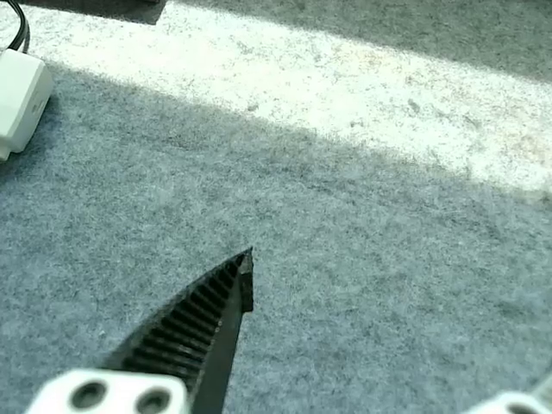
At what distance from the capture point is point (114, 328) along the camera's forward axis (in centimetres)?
18.0

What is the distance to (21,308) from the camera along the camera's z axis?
0.183 metres

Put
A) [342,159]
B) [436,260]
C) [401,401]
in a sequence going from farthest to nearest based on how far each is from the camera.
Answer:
[342,159], [436,260], [401,401]

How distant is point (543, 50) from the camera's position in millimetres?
259

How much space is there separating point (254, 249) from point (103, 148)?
0.104 m

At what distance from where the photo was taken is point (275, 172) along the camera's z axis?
0.708 ft

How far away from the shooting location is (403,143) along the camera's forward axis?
225mm

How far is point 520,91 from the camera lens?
24.4cm

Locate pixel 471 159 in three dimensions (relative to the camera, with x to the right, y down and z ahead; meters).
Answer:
(0.111, -0.028, 0.223)

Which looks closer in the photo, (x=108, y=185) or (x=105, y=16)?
(x=108, y=185)

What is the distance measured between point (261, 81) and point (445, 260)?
5.83 inches

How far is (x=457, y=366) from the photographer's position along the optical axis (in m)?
0.178

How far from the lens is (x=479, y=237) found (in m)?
0.204

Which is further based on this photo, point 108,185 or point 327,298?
point 108,185

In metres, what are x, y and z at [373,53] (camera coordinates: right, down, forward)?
(0.064, -0.100, 0.253)

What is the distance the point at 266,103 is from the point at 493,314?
0.542 ft

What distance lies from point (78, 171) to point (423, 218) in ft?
0.613

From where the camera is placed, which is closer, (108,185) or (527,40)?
(108,185)

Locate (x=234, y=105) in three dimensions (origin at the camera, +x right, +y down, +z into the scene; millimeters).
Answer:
(-25, -61, 234)

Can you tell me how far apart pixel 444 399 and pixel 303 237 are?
9.6 centimetres

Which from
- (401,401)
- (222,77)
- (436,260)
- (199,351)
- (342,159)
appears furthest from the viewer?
(222,77)

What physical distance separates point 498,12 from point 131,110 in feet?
0.846

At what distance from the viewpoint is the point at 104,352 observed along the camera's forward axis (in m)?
0.176
